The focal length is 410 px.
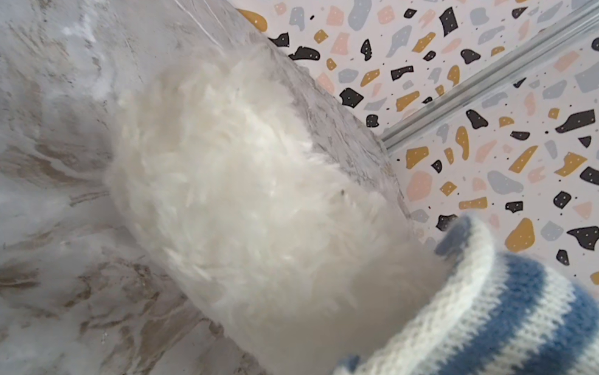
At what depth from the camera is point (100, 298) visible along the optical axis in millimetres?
203

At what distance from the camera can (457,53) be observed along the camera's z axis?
78.2cm

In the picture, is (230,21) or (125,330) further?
(230,21)

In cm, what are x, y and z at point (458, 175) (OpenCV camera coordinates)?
(30.9, -1.7, 84.3)

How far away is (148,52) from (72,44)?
2.81 inches

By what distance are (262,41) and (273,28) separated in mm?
83

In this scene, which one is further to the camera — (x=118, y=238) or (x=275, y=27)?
(x=275, y=27)

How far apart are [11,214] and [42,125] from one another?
57mm

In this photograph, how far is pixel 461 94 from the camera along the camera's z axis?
2.801 feet

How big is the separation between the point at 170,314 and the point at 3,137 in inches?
4.92

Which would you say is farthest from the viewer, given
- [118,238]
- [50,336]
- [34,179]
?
[118,238]

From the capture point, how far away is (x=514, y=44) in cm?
80.2

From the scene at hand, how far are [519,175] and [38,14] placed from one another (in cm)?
78.1

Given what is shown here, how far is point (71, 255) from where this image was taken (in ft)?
0.659

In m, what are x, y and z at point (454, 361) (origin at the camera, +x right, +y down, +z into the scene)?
(0.033, 0.036, 0.089)

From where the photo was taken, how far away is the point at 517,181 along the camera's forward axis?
0.788 metres

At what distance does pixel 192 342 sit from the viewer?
24.0 centimetres

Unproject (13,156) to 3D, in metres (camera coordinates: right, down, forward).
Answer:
(-0.146, -0.014, 0.200)

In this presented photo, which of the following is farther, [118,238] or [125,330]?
[118,238]

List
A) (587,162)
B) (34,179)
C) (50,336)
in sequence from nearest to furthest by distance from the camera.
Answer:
(50,336), (34,179), (587,162)

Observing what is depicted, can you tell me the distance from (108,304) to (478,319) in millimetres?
185

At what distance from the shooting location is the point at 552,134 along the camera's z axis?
0.781 metres

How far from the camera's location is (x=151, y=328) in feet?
0.722
